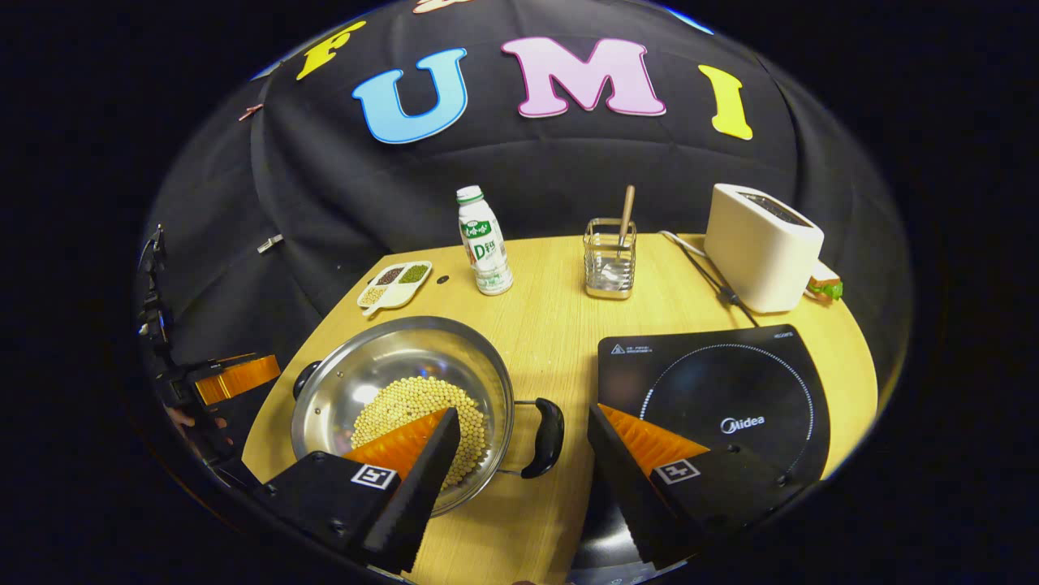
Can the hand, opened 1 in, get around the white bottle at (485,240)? no
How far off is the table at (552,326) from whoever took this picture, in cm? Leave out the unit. 39.6
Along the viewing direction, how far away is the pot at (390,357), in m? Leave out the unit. 0.335
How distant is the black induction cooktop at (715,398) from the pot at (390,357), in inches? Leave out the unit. 16.4
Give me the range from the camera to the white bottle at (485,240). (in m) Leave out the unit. 0.405
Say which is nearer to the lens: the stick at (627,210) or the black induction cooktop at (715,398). black induction cooktop
